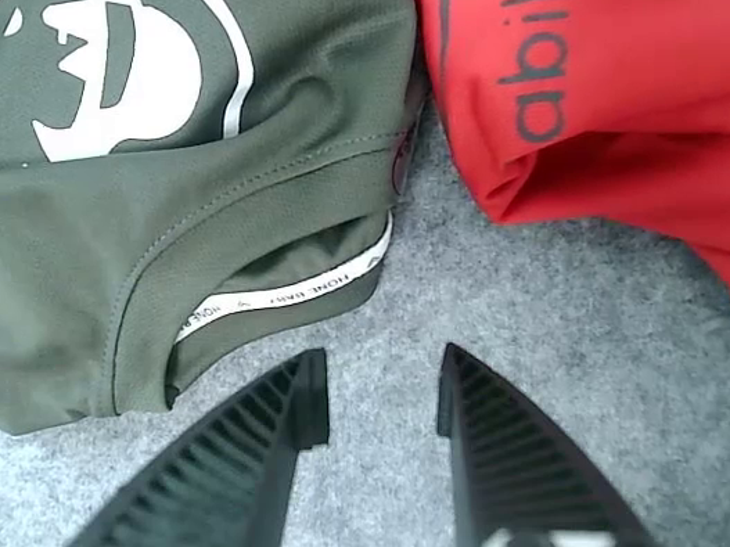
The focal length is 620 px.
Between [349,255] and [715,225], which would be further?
[349,255]

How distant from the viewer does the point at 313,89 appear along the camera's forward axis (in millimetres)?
194

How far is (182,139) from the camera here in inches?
7.12

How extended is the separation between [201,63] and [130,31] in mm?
22

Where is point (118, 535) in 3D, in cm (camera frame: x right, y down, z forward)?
(-3.2, 3.4, 8.2)

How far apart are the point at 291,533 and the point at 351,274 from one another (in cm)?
10.4

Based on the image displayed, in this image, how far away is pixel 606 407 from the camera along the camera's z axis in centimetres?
20.9

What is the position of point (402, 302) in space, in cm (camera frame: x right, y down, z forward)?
(1.3, 1.0, 21.5)

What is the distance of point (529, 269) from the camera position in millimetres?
208

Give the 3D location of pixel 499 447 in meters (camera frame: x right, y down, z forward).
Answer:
(0.021, 0.028, 0.100)

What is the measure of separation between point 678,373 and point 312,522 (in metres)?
0.135

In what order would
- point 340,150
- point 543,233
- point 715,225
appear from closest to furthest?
point 715,225, point 340,150, point 543,233

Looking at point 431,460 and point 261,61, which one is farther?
point 431,460

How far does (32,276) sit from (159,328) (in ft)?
0.137

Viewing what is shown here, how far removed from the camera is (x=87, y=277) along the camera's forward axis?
0.193 metres

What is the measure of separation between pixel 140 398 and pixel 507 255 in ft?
0.427

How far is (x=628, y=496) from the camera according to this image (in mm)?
211

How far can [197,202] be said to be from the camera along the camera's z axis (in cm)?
18.4

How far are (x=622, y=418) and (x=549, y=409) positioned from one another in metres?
0.024

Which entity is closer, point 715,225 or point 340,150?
point 715,225

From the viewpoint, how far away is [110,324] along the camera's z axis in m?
0.198

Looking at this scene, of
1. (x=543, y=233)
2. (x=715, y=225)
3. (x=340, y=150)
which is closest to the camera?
(x=715, y=225)

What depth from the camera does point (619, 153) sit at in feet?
0.550
